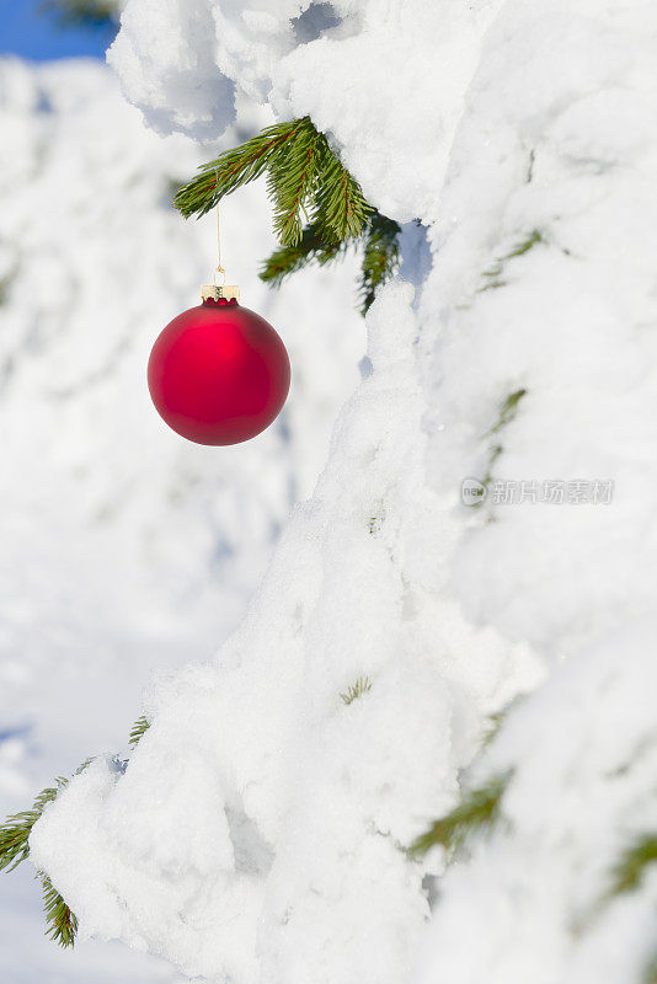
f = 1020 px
(1) Please identify which of the ornament string and the surface at (x=471, y=159) is nearest the camera.
(1) the surface at (x=471, y=159)
(2) the ornament string
Solution: (1) the surface at (x=471, y=159)
(2) Need the farther of the surface at (x=566, y=374) and the red christmas ornament from the camera.
(1) the red christmas ornament
(2) the surface at (x=566, y=374)
Solution: (1) the red christmas ornament
(3) So which is further, the surface at (x=562, y=738) or the surface at (x=394, y=818)?
(1) the surface at (x=394, y=818)
(2) the surface at (x=562, y=738)
Solution: (1) the surface at (x=394, y=818)
(4) How far do you reckon the ornament string at (x=218, y=240) is from the red christmas ornament at (x=218, y=372)?
(1) 254 millimetres
(2) 38 millimetres
(3) 72 millimetres
(4) 135 millimetres
Solution: (3) 72 millimetres
